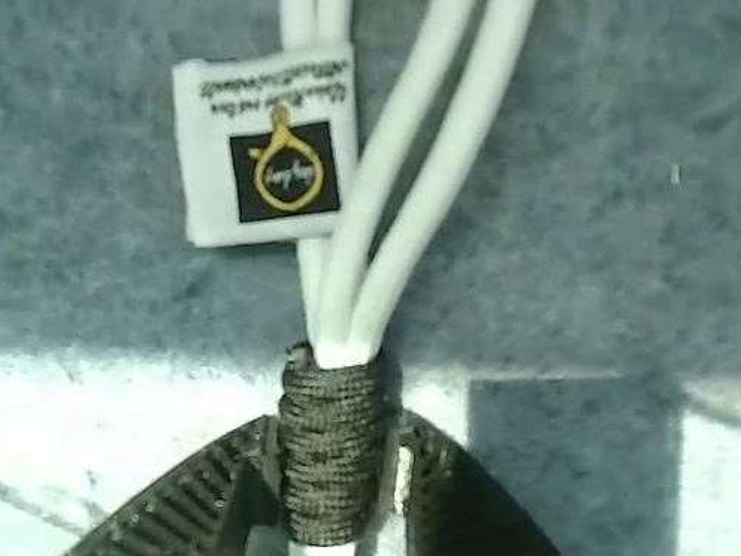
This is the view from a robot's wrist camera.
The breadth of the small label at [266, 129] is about 1.1 inches.
